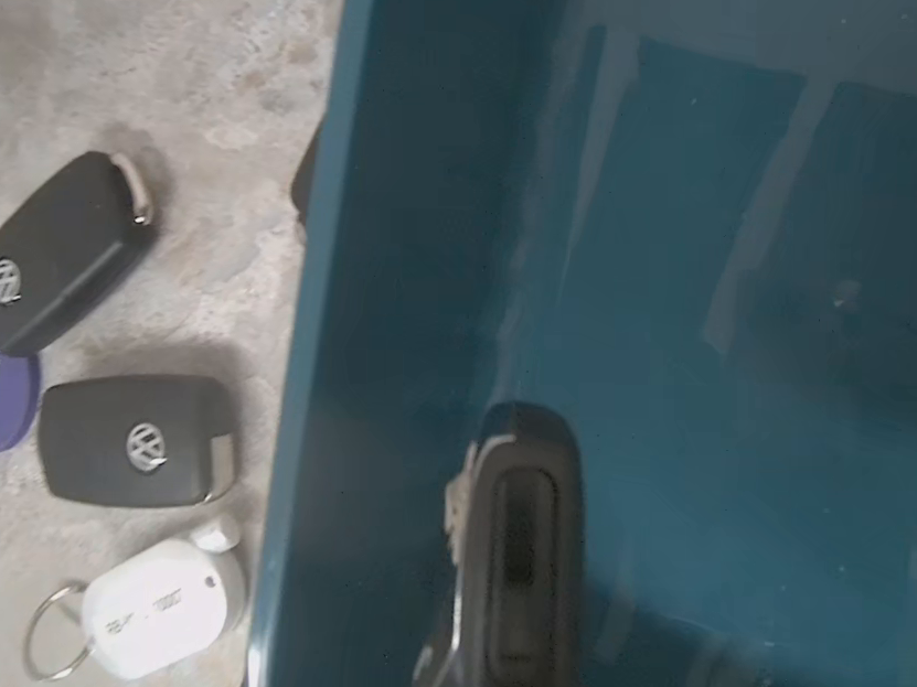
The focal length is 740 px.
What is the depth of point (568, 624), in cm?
9.0
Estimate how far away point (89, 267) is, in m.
0.217
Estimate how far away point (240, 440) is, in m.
0.217
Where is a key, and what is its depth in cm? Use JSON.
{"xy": [78, 235], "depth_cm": 21.8}
